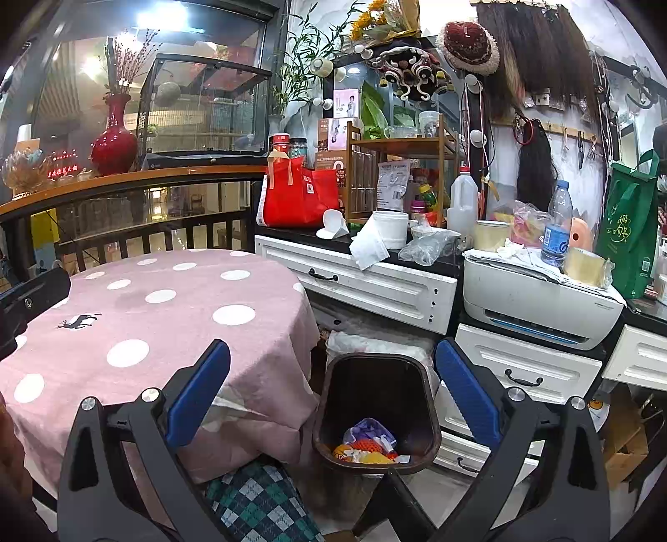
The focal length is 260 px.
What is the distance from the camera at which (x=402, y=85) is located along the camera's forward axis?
0.769m

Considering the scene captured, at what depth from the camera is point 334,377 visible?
0.515m

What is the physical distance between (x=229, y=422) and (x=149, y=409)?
22.8cm

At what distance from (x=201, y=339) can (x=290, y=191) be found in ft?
2.230

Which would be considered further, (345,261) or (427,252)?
(345,261)

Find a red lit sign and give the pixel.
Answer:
(62, 169)

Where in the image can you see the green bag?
(630,233)

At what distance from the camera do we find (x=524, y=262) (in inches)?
16.83

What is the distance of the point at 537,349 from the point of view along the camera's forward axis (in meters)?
0.435

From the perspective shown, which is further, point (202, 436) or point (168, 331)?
point (168, 331)

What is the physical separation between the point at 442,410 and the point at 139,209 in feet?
5.450

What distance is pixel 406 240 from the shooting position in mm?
689

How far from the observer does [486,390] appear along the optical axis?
0.227 feet

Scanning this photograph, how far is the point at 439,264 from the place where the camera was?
22.30 inches

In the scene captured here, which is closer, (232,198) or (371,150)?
(371,150)

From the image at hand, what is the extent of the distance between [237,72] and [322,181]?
698 mm

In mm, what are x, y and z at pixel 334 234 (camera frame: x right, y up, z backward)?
(1, 111, -778)

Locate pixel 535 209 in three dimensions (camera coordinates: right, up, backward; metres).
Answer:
(0.625, 0.192, -0.601)

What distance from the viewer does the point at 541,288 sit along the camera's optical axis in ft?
1.267

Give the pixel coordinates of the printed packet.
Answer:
[391,183]
